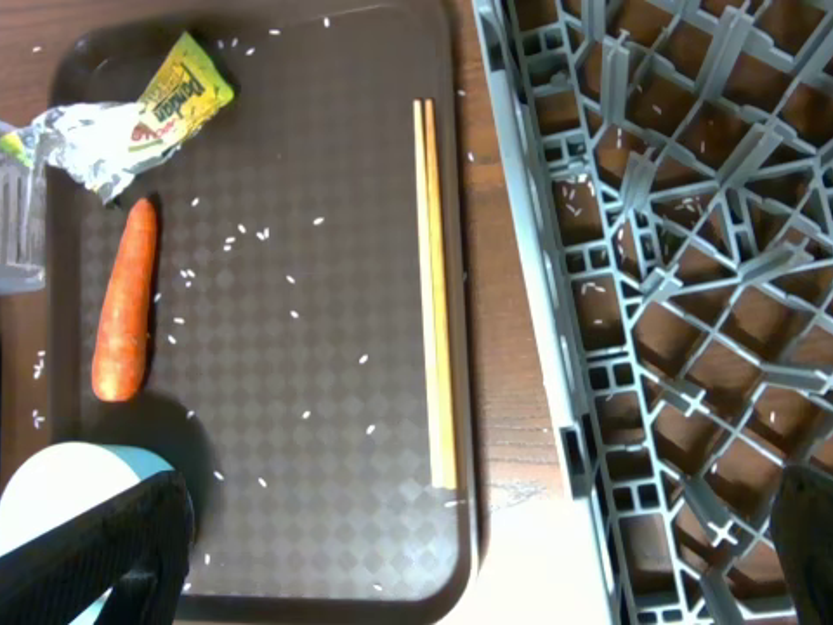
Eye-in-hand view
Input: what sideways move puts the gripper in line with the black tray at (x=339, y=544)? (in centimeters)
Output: left by 9.3 cm
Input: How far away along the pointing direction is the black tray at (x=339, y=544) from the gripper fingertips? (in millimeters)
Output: 186 mm
